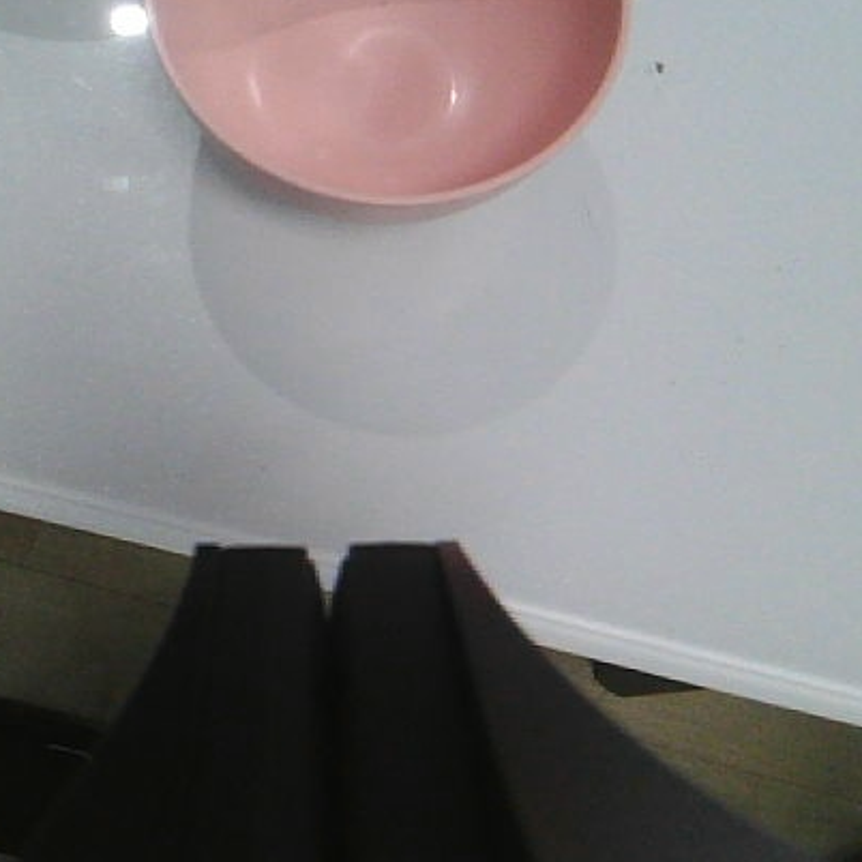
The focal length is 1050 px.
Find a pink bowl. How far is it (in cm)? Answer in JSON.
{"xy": [393, 22], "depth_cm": 34.4}
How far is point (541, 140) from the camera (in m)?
0.30
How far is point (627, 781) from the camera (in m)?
0.07
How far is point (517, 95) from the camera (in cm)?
32.4
